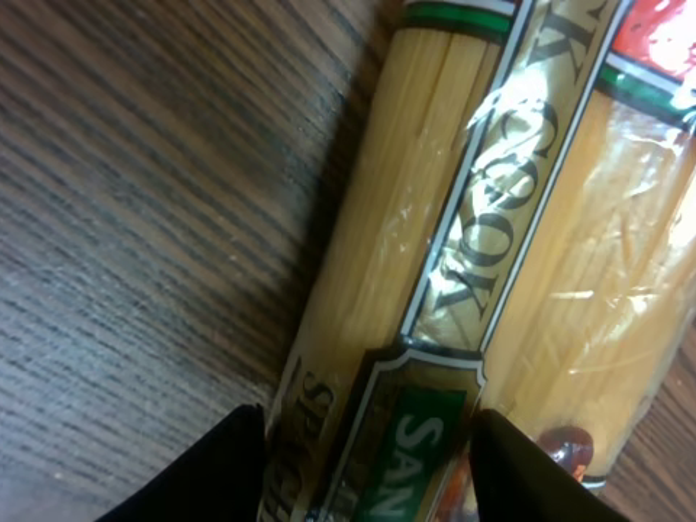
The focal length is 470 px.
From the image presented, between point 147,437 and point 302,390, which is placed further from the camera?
point 147,437

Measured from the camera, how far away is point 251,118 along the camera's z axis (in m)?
0.09

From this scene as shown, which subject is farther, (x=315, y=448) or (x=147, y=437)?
(x=147, y=437)

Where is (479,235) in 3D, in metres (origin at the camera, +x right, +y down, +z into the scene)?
(0.021, -0.004, 0.076)

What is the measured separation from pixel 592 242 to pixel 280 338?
68 mm

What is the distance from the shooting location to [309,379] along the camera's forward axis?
8.5 centimetres

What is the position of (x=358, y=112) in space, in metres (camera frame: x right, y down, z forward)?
(0.002, -0.030, 0.095)

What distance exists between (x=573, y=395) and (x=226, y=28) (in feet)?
0.33

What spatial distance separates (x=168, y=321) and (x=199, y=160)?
0.114 ft

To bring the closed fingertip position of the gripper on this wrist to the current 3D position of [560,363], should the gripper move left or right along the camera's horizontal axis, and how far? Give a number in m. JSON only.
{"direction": "right", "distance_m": 0.039}

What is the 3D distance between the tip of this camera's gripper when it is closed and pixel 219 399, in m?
0.04

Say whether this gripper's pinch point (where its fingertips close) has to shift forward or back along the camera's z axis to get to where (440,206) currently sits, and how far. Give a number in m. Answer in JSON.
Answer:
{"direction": "back", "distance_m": 0.020}

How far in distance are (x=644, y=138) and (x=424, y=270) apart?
46 mm

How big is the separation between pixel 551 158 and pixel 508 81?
1.5 centimetres

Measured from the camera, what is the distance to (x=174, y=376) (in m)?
0.10

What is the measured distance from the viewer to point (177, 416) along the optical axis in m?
0.11

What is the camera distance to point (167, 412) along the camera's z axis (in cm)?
10.8

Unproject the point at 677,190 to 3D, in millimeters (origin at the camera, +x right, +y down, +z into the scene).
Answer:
(61, -13, 84)

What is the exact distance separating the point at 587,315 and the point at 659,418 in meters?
0.08

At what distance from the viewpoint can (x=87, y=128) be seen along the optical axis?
0.09m

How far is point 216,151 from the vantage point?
9.2 centimetres

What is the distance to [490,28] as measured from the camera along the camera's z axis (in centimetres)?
6.9

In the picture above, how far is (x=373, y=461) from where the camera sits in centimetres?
8.3

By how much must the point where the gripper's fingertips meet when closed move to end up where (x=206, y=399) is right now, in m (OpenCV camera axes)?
(-0.036, -0.003, 0.014)

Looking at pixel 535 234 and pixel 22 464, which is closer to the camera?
pixel 535 234
